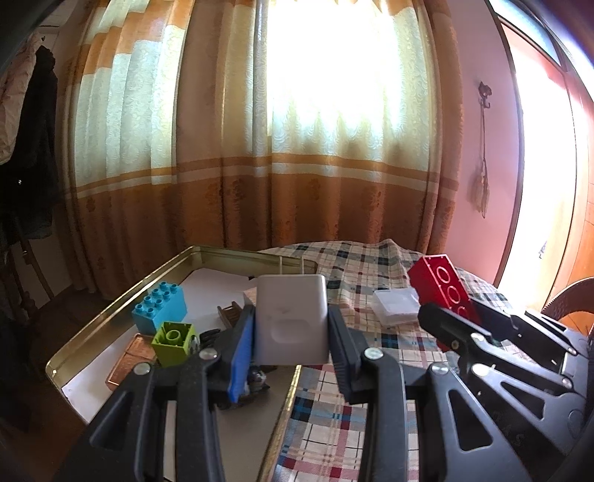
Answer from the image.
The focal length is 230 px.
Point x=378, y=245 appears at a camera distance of 18.4 inches.
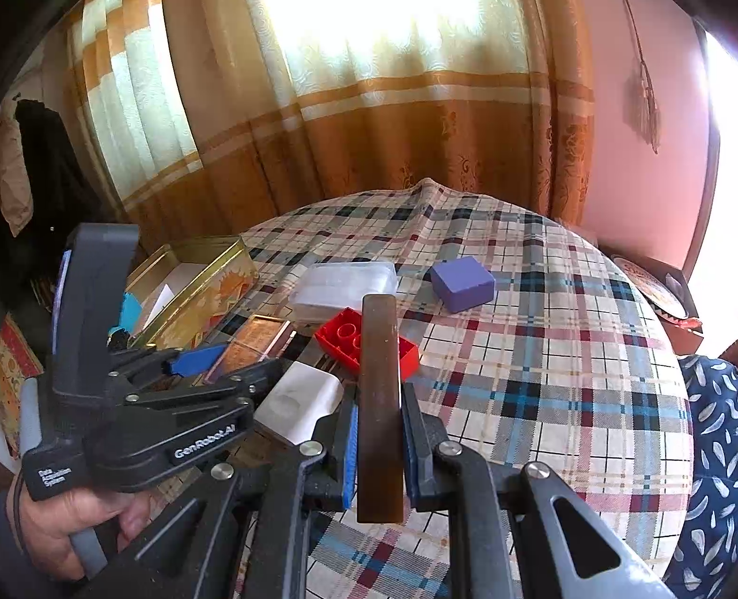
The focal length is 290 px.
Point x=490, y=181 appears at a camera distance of 22.8 inches.
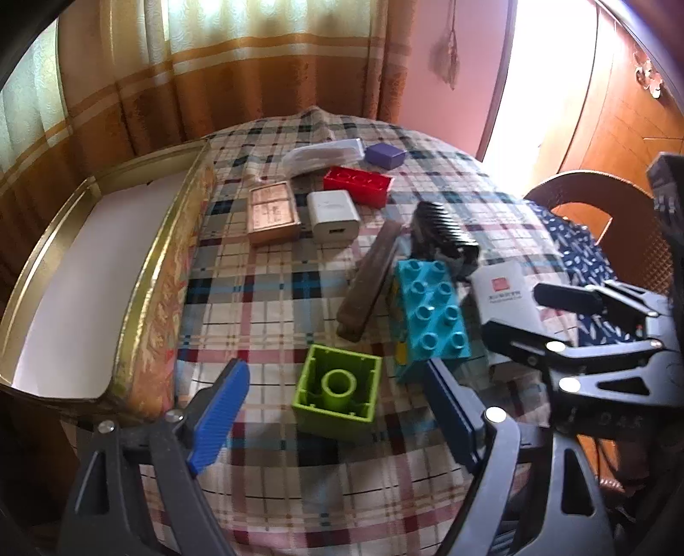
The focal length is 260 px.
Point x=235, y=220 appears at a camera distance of 9.0 inches.
